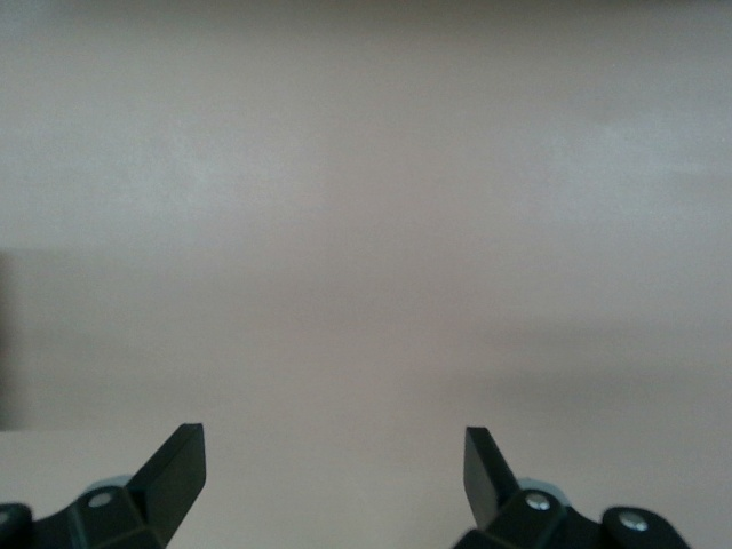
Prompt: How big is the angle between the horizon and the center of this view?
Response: 84°

